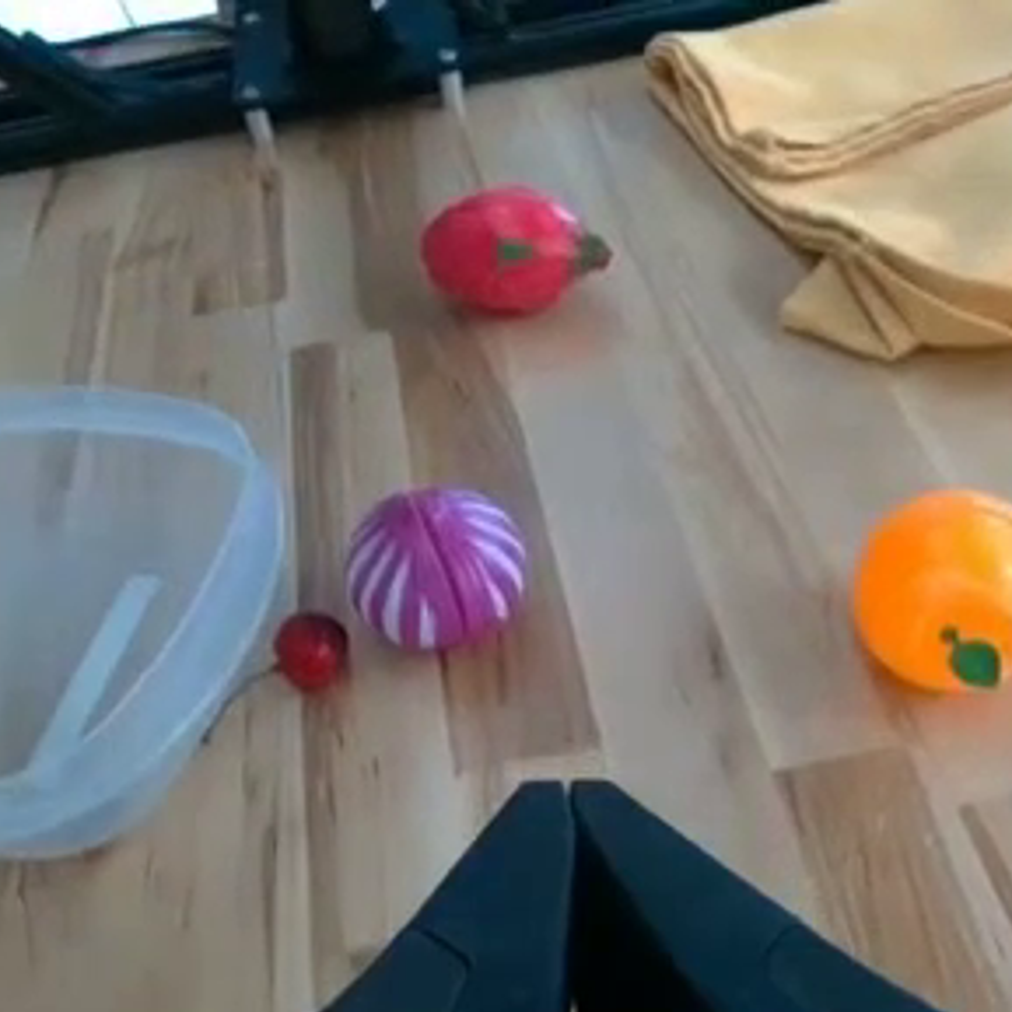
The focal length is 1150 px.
Which way does the red fruit at (506, 246) need to move relative to the camera to reach the orange fruit at (957, 576), farther or closer? -> closer
Quick one: in the image, is the orange fruit at (957, 576) right of the red fruit at (506, 246) or left of it? -> right
Does the red fruit at (506, 246) need to move down or up in the image so that it reaches the orange fruit at (957, 576)? -> down
With an aperture of 43 mm, is the gripper wide enough for the magenta striped fruit at (435, 555)? Return a boolean. -> false
